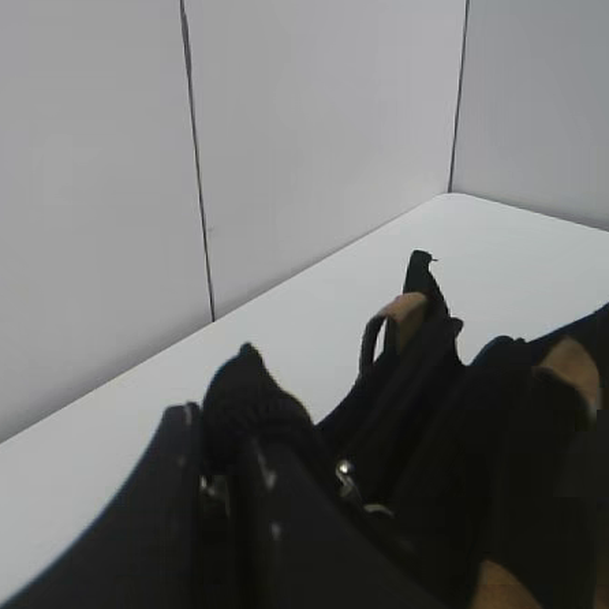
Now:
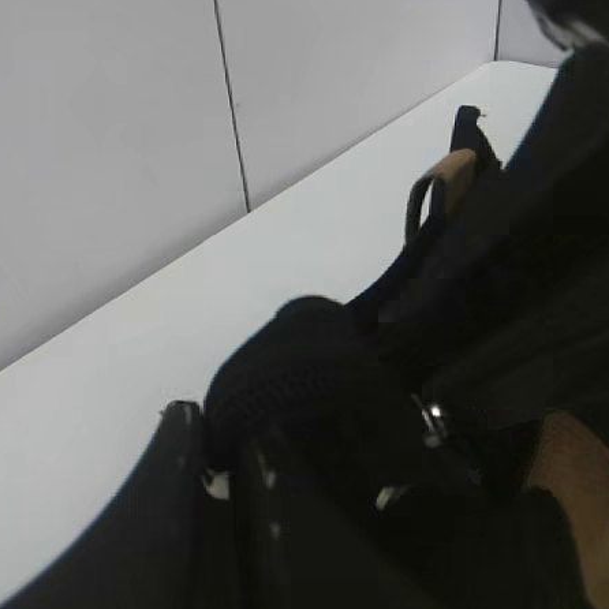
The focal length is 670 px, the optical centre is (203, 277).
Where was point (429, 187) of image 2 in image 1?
[382, 325]
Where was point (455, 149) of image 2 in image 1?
[407, 291]
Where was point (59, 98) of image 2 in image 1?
[41, 206]
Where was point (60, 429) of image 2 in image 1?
[10, 536]
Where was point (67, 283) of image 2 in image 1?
[30, 381]
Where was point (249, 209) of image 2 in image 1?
[213, 318]
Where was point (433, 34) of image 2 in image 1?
[392, 167]
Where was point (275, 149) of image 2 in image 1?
[242, 262]
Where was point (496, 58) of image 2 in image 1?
[450, 188]
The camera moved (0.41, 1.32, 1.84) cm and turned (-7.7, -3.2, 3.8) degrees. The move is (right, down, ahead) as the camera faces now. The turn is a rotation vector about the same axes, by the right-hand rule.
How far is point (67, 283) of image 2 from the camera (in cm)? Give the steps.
Match in image 1: (30, 381)
Lens distortion: small
Without the rotation = (30, 381) rotated by (7.7, 3.2, -3.8) degrees = (75, 299)
Parallax in y = 299 - 283 = 16 px
Pixels from centre = 299 - 277 = 22 px
Depth = (focal length × move down - pixels from centre × move ahead) / parallax = (670 × 1.32 - 22 × 1.84) / 16 = (884.4 - 40.48) / 16 = 843.92 / 16 = 52.7 cm
